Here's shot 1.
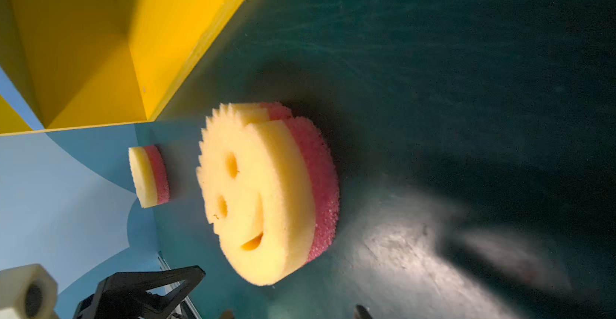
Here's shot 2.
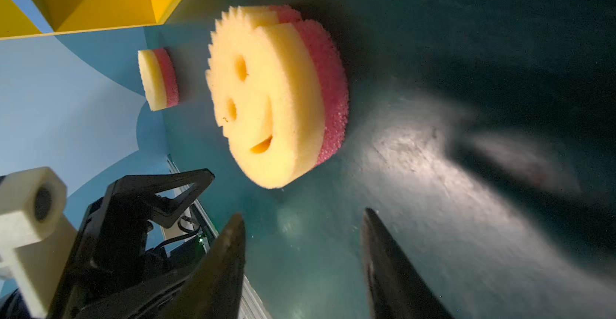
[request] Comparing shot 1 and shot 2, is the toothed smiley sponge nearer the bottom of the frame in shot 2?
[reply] no
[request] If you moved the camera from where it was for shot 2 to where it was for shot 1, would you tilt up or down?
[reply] up
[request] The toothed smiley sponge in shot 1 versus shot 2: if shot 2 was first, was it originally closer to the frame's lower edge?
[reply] no
